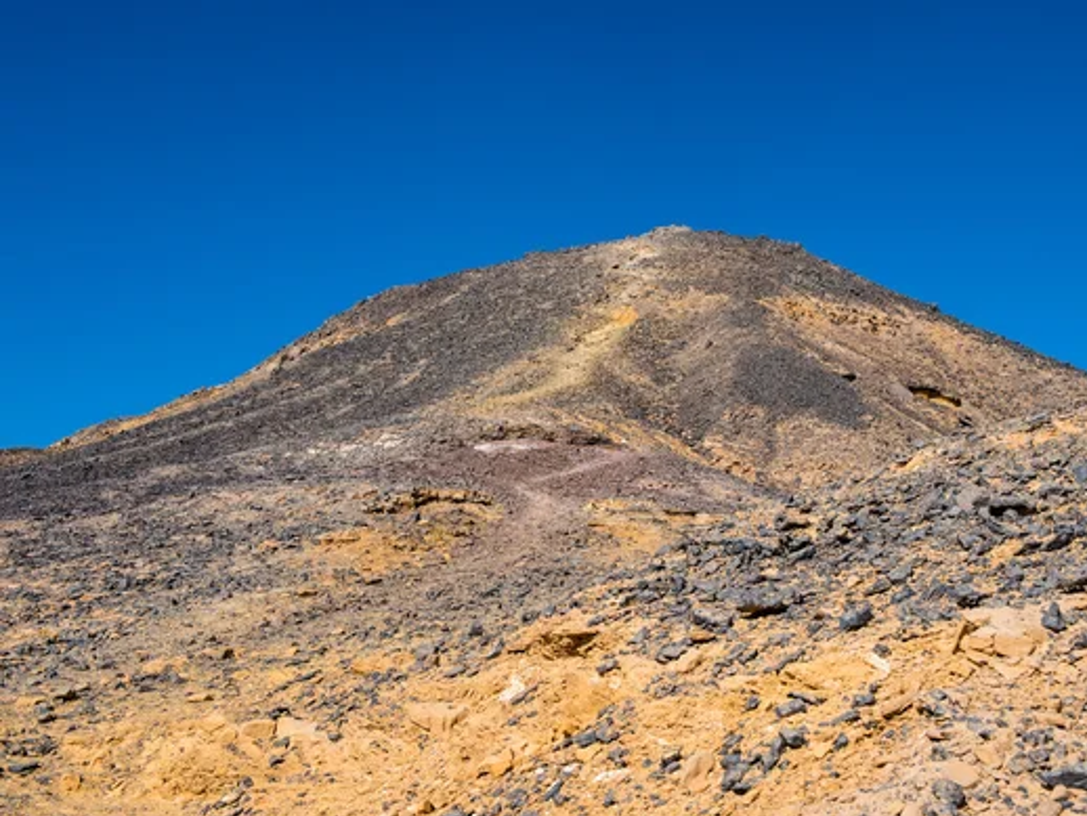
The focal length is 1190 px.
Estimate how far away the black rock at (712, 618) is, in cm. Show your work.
Edges: (689, 618), (734, 620)
True size ≈ 35.2 cm
Size in pixels = √((734 − 689)² + (620 − 618)²) = 45 px
Depth = focal length × true size ÷ size in pixels = 1190 × 35.2 ÷ 45 = 930.8 cm
